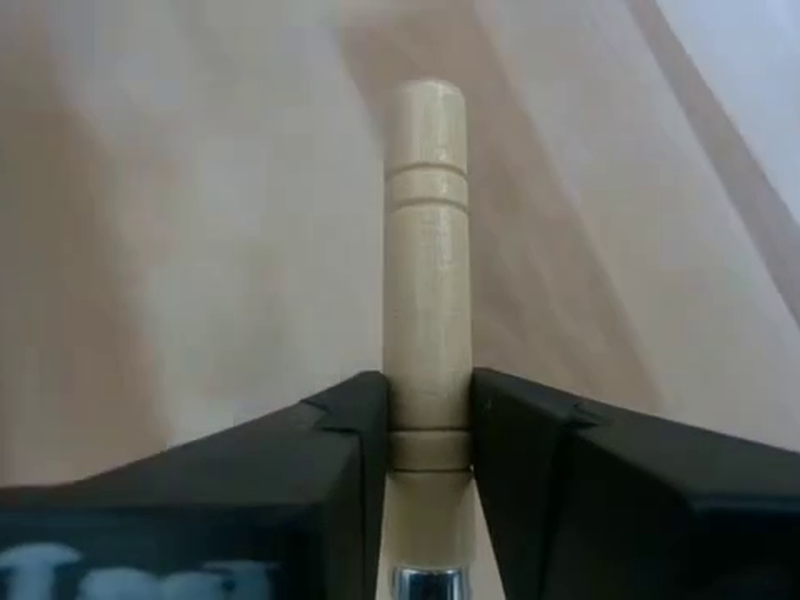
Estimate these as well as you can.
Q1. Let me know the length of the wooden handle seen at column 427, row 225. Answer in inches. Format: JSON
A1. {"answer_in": 3.6}

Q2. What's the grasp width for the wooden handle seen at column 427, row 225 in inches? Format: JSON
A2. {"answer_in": 0.6}

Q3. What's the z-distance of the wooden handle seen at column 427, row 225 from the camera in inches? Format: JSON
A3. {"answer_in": 4.0}

